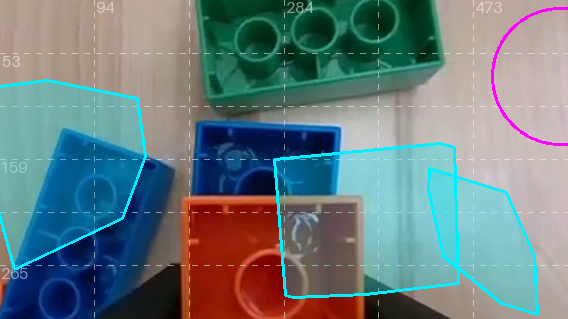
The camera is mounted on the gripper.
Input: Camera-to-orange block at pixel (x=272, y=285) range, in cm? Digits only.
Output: 8.8
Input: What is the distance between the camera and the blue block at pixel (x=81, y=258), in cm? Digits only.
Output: 13.2
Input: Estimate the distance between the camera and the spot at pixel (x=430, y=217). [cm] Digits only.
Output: 14.8
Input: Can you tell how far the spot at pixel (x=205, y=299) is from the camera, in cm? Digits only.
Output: 8.8
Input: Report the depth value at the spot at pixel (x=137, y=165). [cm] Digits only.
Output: 13.5
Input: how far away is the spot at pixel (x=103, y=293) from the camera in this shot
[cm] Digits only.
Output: 12.9
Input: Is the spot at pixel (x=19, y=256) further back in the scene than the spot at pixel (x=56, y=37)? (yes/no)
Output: no
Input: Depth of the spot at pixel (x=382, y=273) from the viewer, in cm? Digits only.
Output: 14.6
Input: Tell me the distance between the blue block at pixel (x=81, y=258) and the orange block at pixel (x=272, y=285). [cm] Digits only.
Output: 7.3
